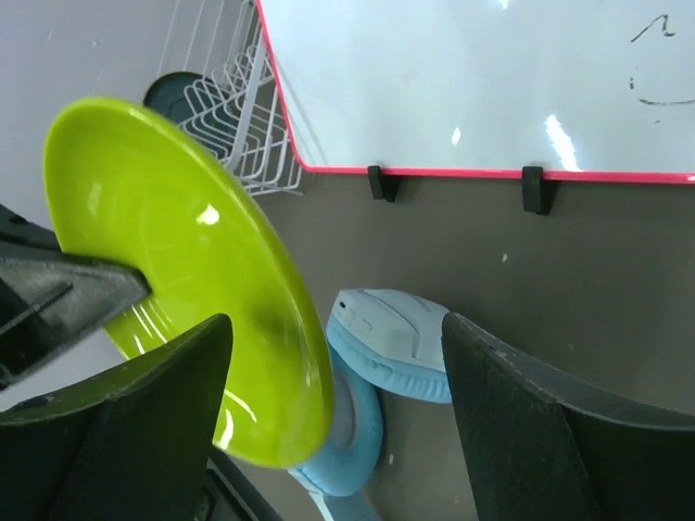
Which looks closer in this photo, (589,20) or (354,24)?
(589,20)

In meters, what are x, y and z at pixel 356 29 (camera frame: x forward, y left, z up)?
(0.339, -0.008, 0.188)

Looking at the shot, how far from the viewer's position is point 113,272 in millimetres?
187

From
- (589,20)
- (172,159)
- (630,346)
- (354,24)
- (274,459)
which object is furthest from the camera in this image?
(354,24)

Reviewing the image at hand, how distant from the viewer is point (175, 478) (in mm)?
98

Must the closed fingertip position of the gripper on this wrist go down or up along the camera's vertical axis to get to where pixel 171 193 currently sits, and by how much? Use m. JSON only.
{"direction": "up", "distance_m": 0.046}

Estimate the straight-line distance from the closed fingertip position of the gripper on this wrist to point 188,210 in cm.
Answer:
6.7

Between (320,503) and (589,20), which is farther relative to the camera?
(320,503)

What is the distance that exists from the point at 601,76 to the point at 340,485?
1.010 ft

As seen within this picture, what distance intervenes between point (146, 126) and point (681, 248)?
278 mm

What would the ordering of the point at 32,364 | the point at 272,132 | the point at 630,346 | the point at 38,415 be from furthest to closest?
the point at 272,132 → the point at 630,346 → the point at 32,364 → the point at 38,415

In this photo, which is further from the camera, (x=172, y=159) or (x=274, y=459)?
(x=274, y=459)

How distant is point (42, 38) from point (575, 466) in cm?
81.2

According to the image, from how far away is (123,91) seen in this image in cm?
69.4

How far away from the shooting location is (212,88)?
2.155ft

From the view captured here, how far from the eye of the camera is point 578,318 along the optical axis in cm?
27.0

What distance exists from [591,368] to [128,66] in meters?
0.770

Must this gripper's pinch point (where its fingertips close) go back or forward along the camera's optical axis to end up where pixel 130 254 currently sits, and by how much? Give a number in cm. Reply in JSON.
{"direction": "forward", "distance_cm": 3.7}

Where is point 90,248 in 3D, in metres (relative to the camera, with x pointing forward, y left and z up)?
(0.190, 0.116, 0.007)

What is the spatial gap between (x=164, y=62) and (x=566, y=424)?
2.719 ft

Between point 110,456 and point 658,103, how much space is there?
0.904ft

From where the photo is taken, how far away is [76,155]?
15.7cm

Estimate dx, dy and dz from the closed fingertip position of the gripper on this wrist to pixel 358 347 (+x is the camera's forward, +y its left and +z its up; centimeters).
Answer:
(12.6, -1.1, -3.4)

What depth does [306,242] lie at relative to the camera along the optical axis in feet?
1.583

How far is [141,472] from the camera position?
82mm

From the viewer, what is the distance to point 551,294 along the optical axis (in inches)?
11.23

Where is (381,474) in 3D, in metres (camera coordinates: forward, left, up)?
(0.346, -0.028, -0.173)
